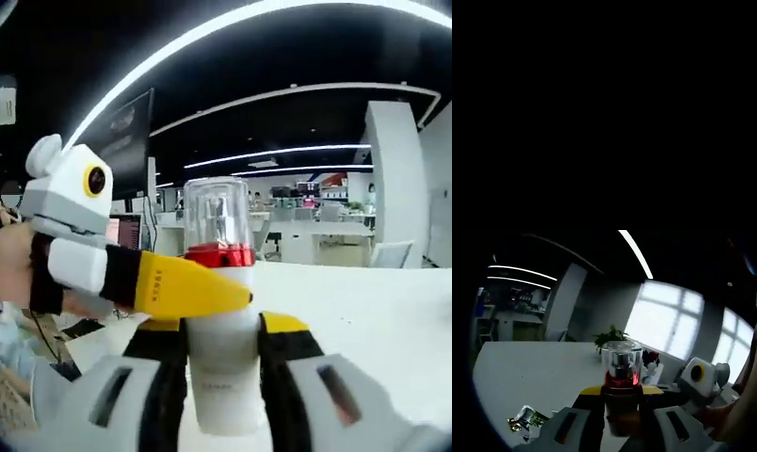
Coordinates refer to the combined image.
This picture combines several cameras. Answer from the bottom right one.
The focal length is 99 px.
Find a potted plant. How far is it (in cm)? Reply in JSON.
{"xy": [611, 335], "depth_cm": 104.2}
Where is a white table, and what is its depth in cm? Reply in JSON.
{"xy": [543, 369], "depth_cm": 51.4}
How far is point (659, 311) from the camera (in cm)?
209.8
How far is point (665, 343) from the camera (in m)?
2.081
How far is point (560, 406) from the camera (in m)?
0.331
